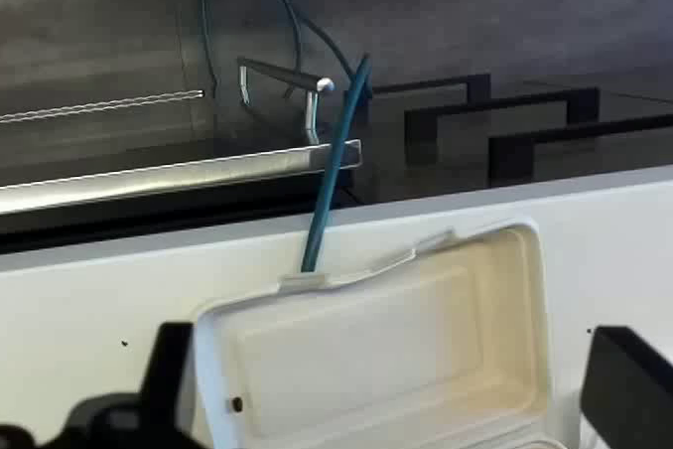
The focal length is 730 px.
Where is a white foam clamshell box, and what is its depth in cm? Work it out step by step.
Pixel: (379, 364)
Endpoints: (207, 426), (549, 365)
Size in the image = √((549 − 207)² + (426 − 365)²) = 347 px
Physical size ≈ 22.4 cm
Depth = focal length × physical size ÷ size in the image = 730 × 22.4 ÷ 347 = 47.1 cm
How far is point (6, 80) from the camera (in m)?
1.241
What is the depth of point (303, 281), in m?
0.425
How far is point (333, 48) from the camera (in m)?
1.270
